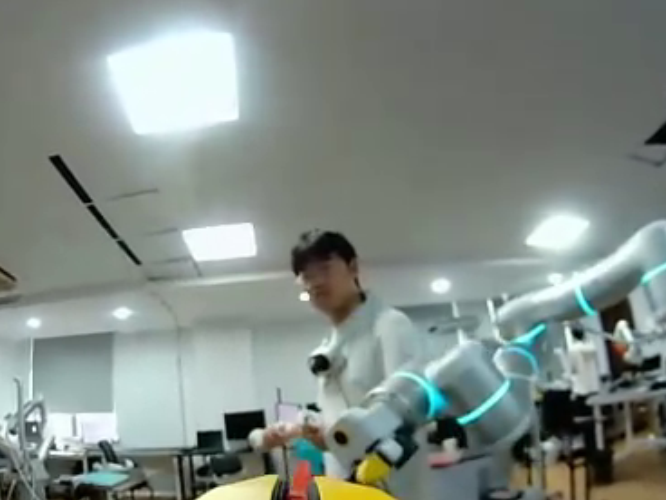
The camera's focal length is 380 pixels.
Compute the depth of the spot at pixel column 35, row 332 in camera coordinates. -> 4.18 metres
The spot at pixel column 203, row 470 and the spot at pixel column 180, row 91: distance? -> 3.14 metres
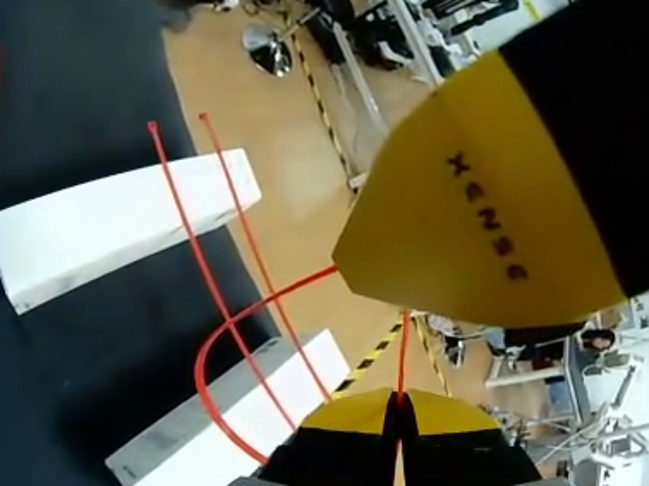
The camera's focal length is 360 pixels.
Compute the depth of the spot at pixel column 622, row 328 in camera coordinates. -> 3.35 metres
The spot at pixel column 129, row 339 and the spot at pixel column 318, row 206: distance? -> 1.54 metres
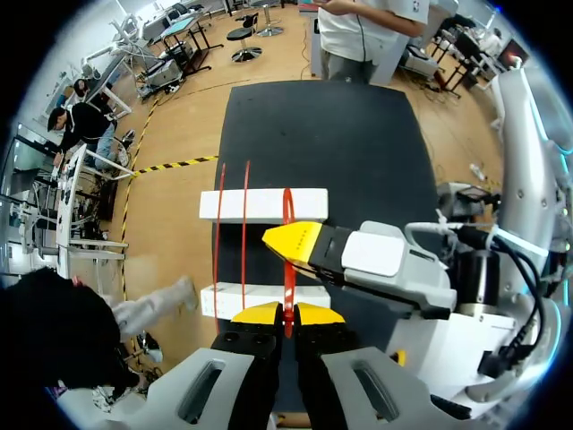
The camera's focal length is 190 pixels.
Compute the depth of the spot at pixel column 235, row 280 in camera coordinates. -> 0.47 metres
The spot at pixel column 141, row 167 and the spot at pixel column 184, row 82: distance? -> 1.16 metres
